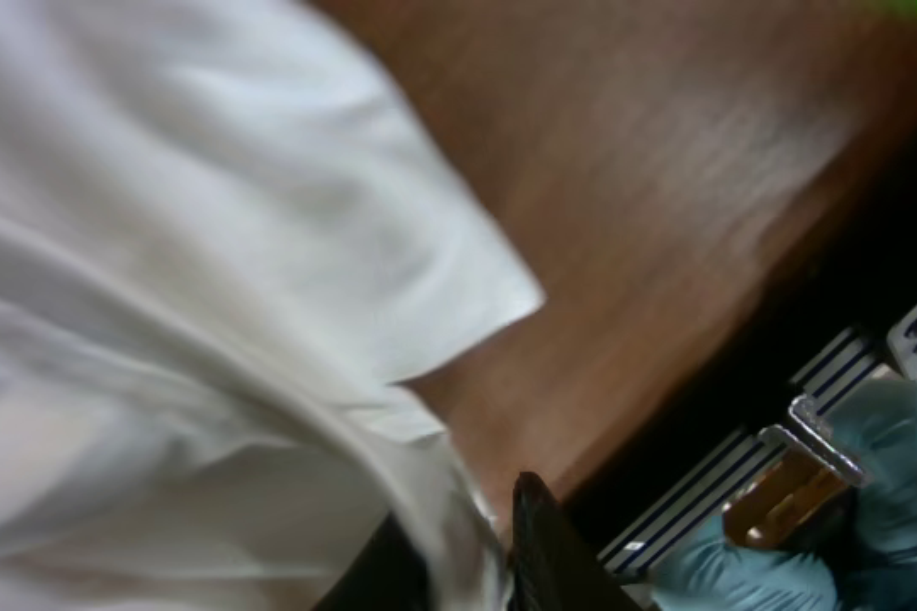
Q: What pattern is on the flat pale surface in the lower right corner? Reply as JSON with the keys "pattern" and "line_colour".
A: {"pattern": "stripes", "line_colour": "dark blue"}
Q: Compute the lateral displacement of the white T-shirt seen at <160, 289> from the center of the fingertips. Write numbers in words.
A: five centimetres to the left
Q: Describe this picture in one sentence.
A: A blurry, tilted close-up shows white fabric by dark gripper tips over a brown wooden-looking surface, with light blue material and a shiny brown and metallic object in the lower right corner.
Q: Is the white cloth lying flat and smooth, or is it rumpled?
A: The white cloth is rumpled, with loose folds and creases.
